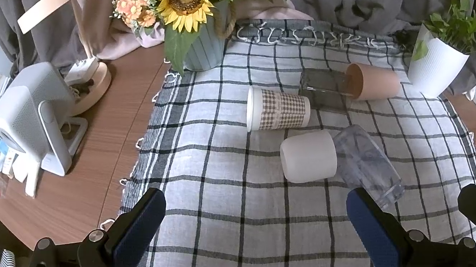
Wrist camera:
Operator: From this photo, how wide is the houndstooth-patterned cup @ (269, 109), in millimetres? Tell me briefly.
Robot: The breadth of the houndstooth-patterned cup @ (269, 109) is about 55 mm.
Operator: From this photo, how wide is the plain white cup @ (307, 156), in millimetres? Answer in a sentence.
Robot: The breadth of the plain white cup @ (307, 156) is about 70 mm.
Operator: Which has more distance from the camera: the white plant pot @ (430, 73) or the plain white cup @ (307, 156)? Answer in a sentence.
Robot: Between the plain white cup @ (307, 156) and the white plant pot @ (430, 73), the one lying at greater depth is the white plant pot.
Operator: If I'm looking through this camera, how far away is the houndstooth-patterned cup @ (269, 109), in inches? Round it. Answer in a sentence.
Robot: From the lens, the houndstooth-patterned cup @ (269, 109) is about 13 in away.
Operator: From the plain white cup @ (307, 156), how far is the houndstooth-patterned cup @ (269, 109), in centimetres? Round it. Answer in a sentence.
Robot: In the real scene, the plain white cup @ (307, 156) and the houndstooth-patterned cup @ (269, 109) are separated by 9 cm, point to point.
